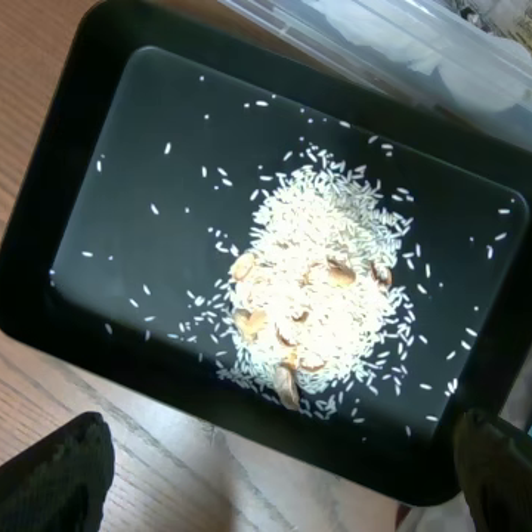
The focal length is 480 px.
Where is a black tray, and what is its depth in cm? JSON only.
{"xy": [101, 172], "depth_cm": 28.4}
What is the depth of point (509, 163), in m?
0.25
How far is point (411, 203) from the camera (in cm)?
27.4
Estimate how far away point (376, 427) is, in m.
0.28
